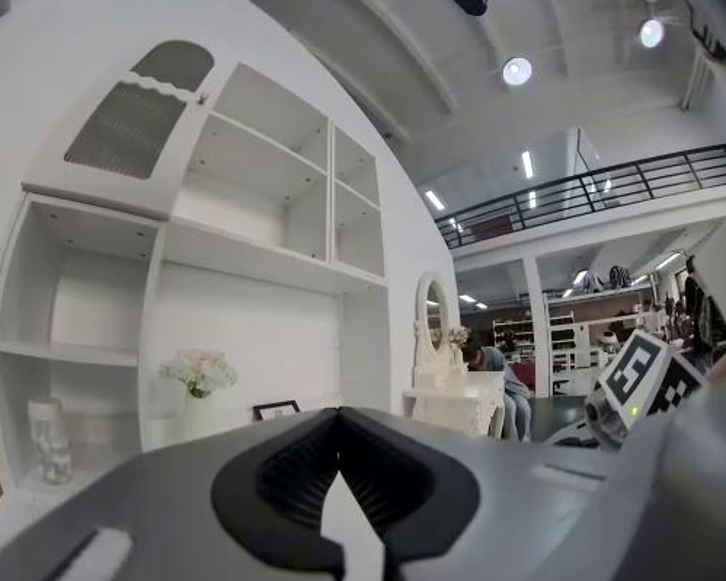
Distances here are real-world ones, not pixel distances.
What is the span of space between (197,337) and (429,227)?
2.153m

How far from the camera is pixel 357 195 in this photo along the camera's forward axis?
2.538ft

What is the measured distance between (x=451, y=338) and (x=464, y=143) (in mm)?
5321

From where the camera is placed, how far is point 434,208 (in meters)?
5.721

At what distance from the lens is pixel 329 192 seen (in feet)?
2.138

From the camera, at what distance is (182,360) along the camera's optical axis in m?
0.303

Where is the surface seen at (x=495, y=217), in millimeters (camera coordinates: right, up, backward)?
(2868, 1579, -4349)

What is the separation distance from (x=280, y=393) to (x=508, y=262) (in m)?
4.558

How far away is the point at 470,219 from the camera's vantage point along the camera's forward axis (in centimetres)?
458.1

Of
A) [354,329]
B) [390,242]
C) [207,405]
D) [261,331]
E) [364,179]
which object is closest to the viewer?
[207,405]

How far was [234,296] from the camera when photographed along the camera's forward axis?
1.958ft

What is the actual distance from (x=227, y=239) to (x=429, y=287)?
164.1 centimetres

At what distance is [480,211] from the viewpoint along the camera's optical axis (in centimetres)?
491.9

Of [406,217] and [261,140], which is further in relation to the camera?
[406,217]

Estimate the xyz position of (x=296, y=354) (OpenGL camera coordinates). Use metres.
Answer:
(-0.236, -0.228, -0.733)

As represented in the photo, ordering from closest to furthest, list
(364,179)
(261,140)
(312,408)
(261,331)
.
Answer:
(261,140) → (261,331) → (312,408) → (364,179)

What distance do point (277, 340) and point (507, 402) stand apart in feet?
6.783

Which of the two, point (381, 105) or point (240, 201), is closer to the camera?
point (240, 201)

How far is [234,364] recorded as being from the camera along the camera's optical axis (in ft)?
1.829

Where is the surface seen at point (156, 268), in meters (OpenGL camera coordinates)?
(-0.348, 0.042, -0.280)

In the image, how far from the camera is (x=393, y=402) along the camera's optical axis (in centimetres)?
75.0

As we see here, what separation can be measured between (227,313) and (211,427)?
33.0 centimetres
